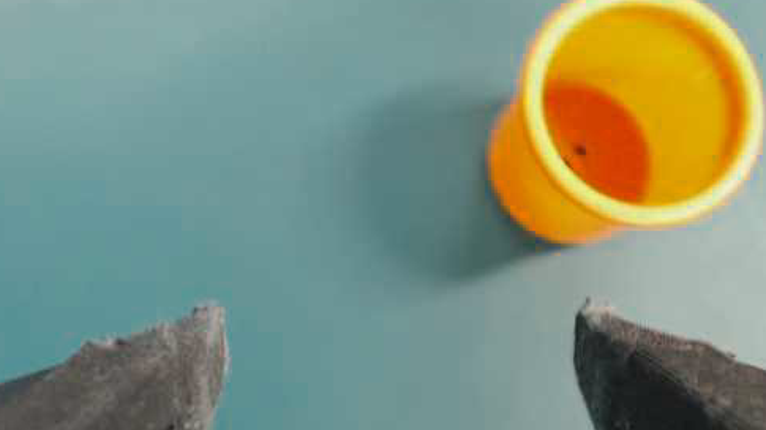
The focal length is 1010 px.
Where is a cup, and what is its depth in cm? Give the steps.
Pixel: (630, 109)
Edge pixels: (491, 133), (761, 82)
Apparent span = sqrt((761 - 491)^2 + (133 - 82)^2) = 275 px
Real span ≈ 7.3 cm
Distance from the camera = focal length * real span / apparent span = 1010 * 7.3 / 275 = 26.8 cm
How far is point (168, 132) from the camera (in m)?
0.285
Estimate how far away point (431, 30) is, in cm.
30.2
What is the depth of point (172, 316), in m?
0.277
